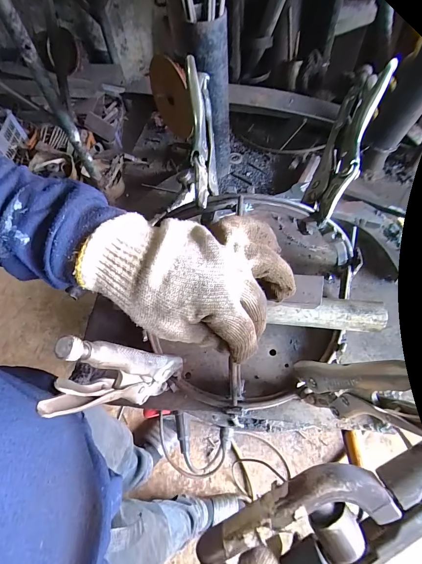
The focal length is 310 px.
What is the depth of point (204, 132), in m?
0.325
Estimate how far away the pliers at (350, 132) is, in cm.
34.5
